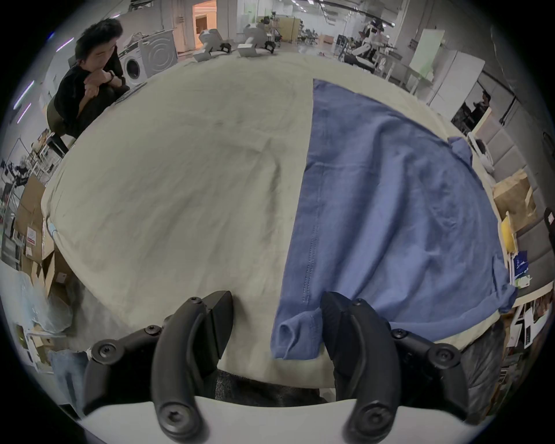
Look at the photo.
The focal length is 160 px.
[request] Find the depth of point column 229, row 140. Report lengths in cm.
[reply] Approximately 17.5 centimeters.
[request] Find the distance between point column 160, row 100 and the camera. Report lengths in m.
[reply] Estimated at 0.238 meters.
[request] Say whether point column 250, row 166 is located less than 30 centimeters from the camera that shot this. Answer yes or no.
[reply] yes
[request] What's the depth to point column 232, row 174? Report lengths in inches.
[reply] Somewhere near 6.2 inches.
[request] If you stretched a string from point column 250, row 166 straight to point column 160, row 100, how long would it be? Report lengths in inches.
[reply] 13.0 inches or so.
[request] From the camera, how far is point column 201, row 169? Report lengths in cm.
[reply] Somewhere near 15.8 centimeters.
